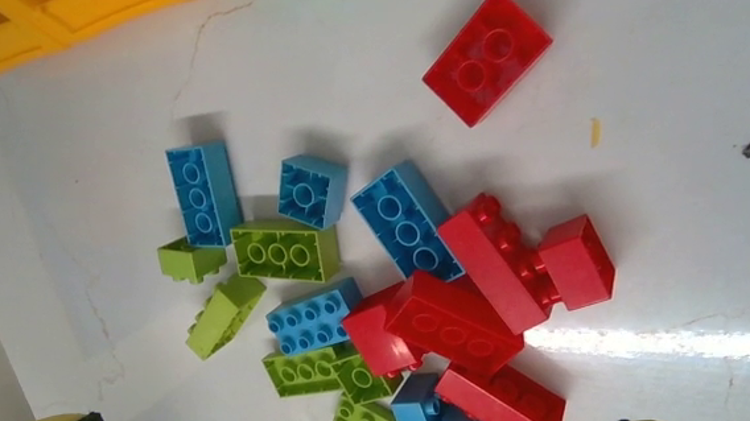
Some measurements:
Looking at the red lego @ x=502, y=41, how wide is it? The width of the red lego @ x=502, y=41 is 0.031 meters.
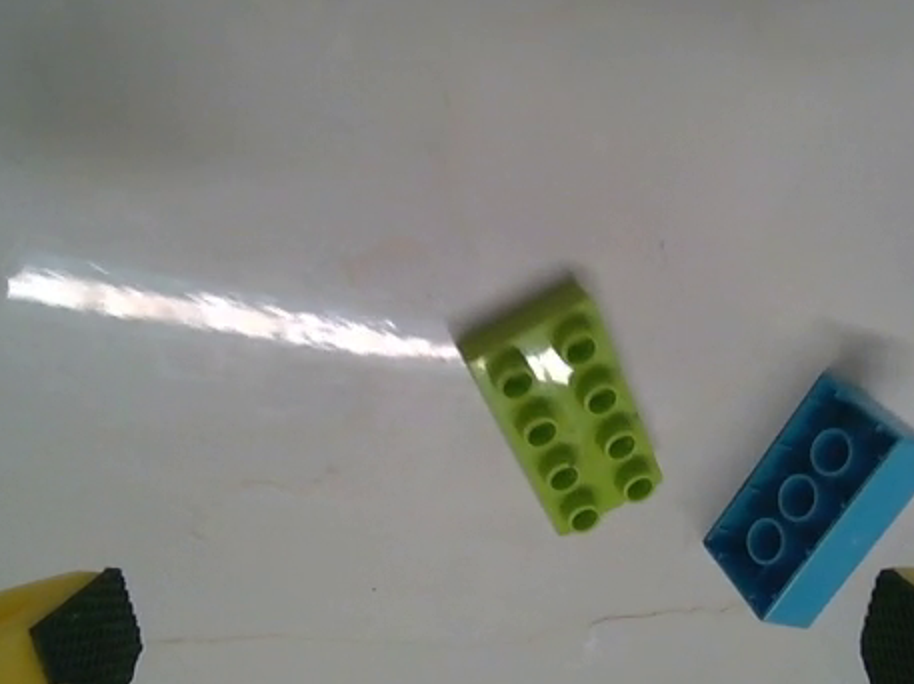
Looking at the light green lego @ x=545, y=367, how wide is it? The width of the light green lego @ x=545, y=367 is 0.031 meters.
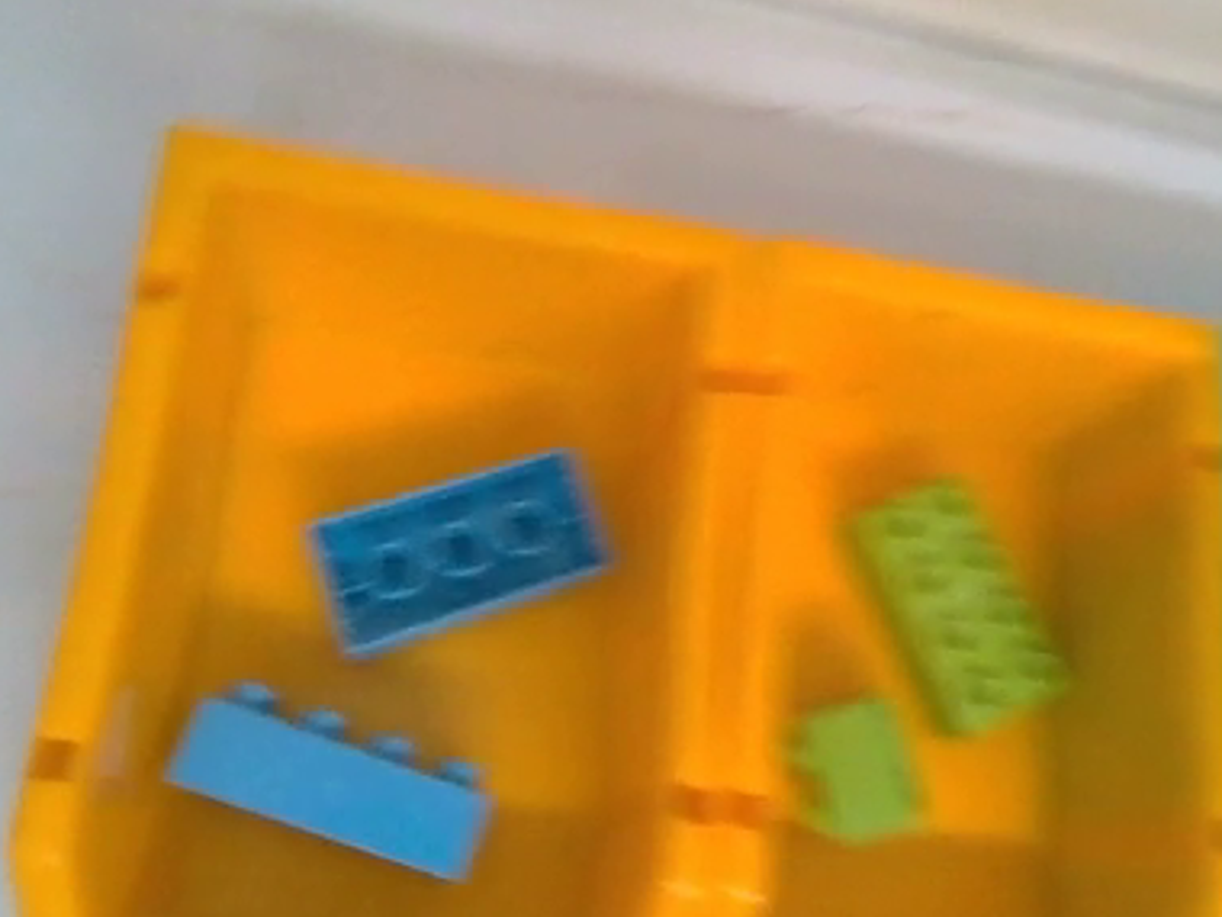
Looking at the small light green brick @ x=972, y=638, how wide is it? The width of the small light green brick @ x=972, y=638 is 0.034 meters.
